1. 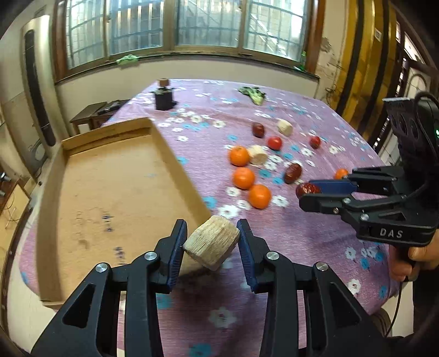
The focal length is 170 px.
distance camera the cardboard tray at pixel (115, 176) Roughly 9.2 inches.
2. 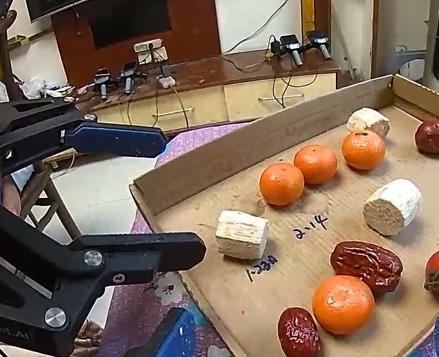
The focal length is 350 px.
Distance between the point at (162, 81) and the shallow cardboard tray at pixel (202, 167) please Around 66.5 inches, point to point.
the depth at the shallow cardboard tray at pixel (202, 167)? The camera is 11.3 inches from the shallow cardboard tray at pixel (202, 167).
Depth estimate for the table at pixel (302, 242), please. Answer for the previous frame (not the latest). I'd estimate 7.4 inches.
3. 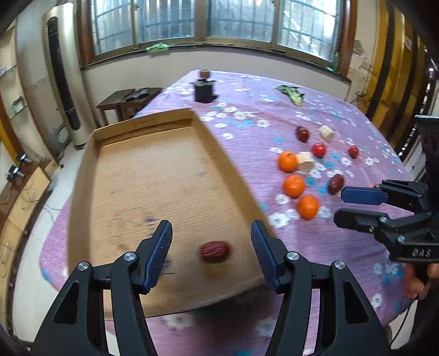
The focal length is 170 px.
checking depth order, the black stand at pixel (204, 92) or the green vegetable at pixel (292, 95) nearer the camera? I'd say the black stand.
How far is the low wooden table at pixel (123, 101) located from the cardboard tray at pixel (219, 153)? The distance is about 52.1 inches.
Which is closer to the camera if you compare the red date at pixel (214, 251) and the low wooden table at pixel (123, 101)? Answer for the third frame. Looks like the red date.
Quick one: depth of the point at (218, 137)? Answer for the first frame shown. That's 13.7 inches.
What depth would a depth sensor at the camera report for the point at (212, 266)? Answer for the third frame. That's 6.1 inches.
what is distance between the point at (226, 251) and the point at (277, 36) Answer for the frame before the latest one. About 80.4 inches, straight-line.
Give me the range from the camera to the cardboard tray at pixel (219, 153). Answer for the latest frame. About 9.3 inches from the camera.
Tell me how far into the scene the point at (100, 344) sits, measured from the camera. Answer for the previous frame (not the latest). About 8.1 inches.
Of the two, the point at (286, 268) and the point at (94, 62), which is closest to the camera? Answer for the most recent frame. the point at (286, 268)
